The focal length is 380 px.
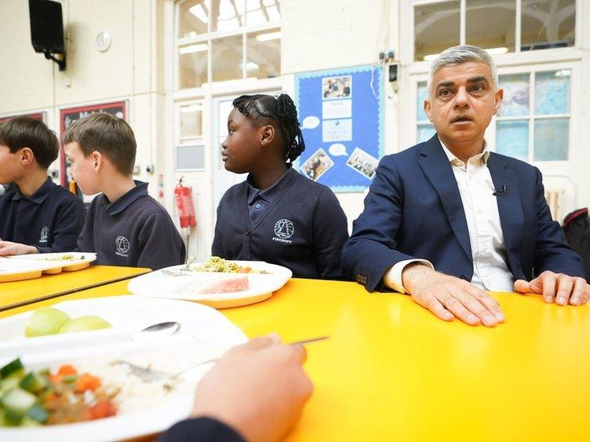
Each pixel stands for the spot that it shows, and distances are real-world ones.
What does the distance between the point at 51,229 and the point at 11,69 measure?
4578mm

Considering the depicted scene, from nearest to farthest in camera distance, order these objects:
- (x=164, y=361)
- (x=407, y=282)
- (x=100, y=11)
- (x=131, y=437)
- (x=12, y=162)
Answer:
(x=131, y=437), (x=164, y=361), (x=407, y=282), (x=12, y=162), (x=100, y=11)

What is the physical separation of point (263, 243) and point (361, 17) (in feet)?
9.94

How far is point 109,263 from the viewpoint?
5.54 ft

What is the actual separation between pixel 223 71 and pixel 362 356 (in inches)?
176

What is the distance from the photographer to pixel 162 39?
4521 millimetres

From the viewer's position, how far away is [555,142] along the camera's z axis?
11.3ft

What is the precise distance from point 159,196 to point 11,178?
2.48 metres

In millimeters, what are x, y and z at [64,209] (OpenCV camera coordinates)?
(-1307, -63, 2045)

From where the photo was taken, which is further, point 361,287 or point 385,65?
point 385,65

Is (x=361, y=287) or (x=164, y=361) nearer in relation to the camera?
(x=164, y=361)

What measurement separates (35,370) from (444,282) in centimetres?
75

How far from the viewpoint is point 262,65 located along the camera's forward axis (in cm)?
430

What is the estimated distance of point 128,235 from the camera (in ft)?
5.33

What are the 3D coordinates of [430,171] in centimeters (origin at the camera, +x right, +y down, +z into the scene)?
(47, -18, 138)

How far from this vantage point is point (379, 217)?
135cm

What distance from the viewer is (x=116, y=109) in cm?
460

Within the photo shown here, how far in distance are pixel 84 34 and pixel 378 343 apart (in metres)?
5.64

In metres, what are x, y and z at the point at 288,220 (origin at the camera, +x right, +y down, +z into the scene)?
(-0.03, 0.00, 1.59)

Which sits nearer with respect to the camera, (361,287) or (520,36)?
(361,287)

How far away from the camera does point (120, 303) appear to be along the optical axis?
738 millimetres

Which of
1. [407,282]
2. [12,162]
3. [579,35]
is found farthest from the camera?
[579,35]

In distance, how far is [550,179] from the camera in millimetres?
3426
